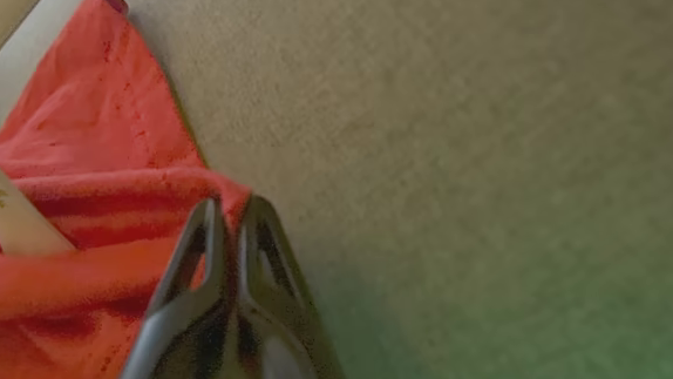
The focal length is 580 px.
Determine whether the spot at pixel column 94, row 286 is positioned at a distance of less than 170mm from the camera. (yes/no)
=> Yes.
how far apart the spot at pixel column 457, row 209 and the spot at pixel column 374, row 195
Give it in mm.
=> Approx. 16mm.
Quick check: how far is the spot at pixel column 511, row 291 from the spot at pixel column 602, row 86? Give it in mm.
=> Approx. 34mm.
